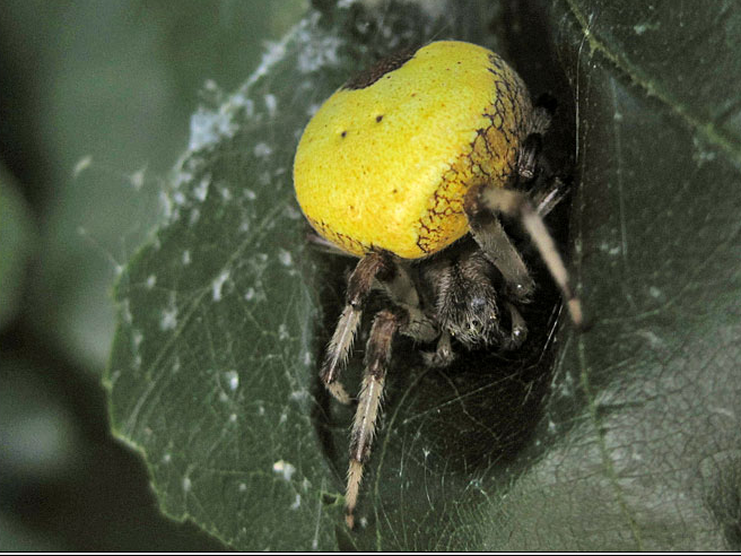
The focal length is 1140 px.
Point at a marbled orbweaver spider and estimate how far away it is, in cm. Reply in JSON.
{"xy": [423, 205], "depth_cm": 4.2}
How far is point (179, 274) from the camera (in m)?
0.054
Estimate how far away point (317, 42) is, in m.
0.053
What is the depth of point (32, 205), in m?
0.059
